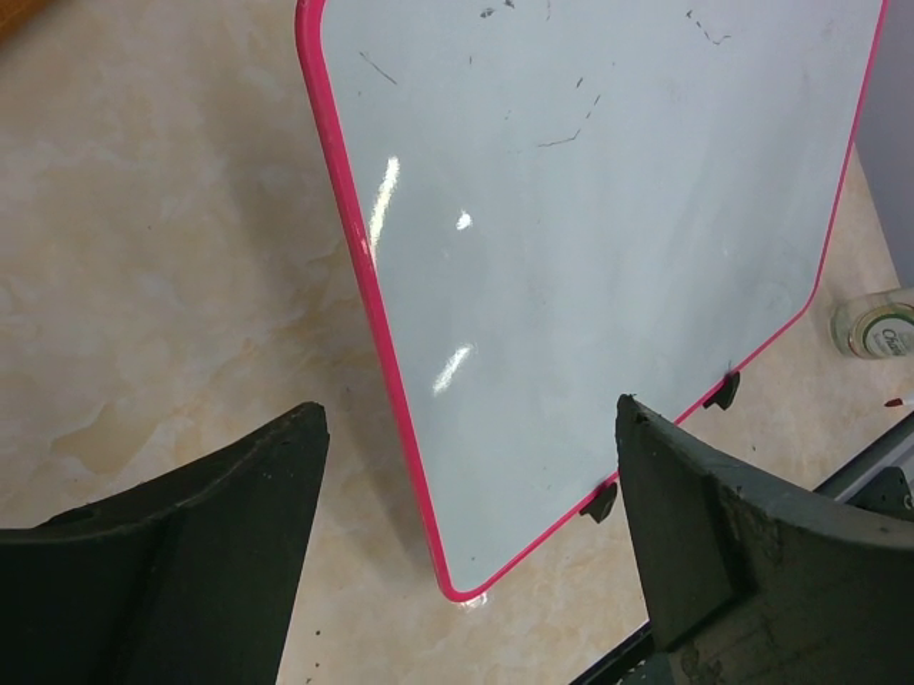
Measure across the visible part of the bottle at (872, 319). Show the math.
Actual span ≈ 6.3 cm
Edges: (872, 294), (872, 358)
Span in the image = 358 - 294 = 64 px
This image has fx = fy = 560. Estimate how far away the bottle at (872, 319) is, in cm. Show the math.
Distance = focal length × actual span / span in the image = 560 × 6.3 / 64 = 55.1 cm
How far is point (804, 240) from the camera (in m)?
0.435
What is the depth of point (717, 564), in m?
0.089
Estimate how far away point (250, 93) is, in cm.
31.5
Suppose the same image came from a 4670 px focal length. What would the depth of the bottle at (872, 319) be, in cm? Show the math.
Distance = focal length × actual span / span in the image = 4670 × 6.3 / 64 = 459.7 cm
